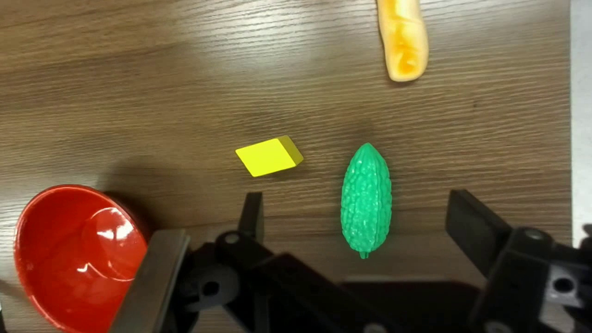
Need to know if pixel (x=344, y=182) is further from the camera than pixel (x=221, y=172).
a: No
b: Yes
Answer:
a
At what distance from the camera does pixel (x=340, y=222) appear?
a: 32.2 centimeters
b: 15.8 centimeters
c: 7.8 centimeters
Answer:
a
Is pixel (x=190, y=44) less than 45 centimeters from the camera?
a: Yes
b: No
Answer:
a
Checking: how far is pixel (x=234, y=200) from pixel (x=340, y=222)?
a: 2.2 centimeters
b: 10.6 centimeters
c: 4.9 centimeters
d: 1.0 centimeters
Answer:
b
Where along the depth axis is pixel (x=137, y=155), counting from the camera?
a: 105.6 centimeters
b: 20.2 centimeters
c: 60.9 centimeters
d: 35.1 centimeters
Answer:
d
Range to pixel (x=578, y=146)?
a: 14.8 centimeters
b: 27.4 centimeters
Answer:
b
Find the distance between pixel (x=234, y=200) and the camera.
a: 20.4 centimeters
b: 33.7 centimeters
c: 12.3 centimeters
d: 55.7 centimeters
Answer:
b
